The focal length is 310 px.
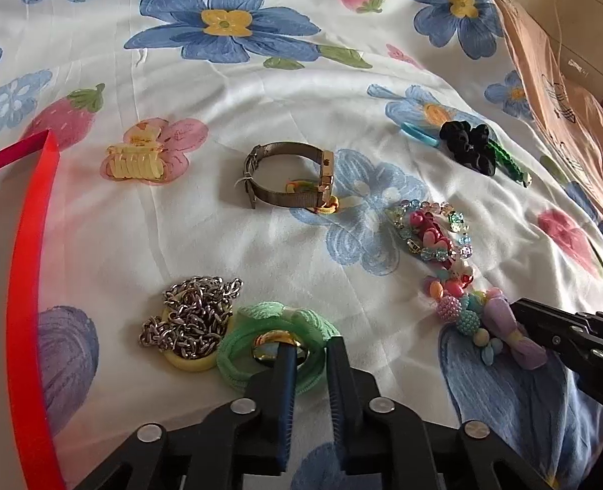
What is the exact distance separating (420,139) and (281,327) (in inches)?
8.41

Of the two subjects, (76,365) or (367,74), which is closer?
(76,365)

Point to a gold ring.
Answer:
[272,345]

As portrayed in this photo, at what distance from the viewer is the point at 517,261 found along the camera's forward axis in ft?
0.625

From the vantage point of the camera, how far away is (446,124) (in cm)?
27.5

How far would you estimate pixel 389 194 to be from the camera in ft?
0.687

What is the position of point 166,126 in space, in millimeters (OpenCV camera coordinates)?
(-105, -94, 215)

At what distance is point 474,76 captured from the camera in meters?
0.516

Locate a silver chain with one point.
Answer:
[191, 317]

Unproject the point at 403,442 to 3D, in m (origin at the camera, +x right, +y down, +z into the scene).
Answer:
(0.024, 0.046, 0.059)

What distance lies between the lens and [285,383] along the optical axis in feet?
0.286

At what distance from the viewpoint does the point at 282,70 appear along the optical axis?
29.0 centimetres

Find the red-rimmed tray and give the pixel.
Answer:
(25, 287)

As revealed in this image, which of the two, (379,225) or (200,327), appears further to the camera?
(379,225)

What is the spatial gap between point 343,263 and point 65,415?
15.7 cm

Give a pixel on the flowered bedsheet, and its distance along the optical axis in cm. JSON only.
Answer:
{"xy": [255, 91], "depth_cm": 25.5}

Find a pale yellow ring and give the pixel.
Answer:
(188, 362)

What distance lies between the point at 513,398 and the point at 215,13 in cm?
54.6

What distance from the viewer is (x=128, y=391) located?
0.336 ft

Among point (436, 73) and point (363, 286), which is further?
point (436, 73)

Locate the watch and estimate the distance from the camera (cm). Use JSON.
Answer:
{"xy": [291, 176], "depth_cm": 20.0}

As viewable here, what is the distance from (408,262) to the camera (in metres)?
0.176

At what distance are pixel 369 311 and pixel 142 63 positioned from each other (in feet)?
1.131
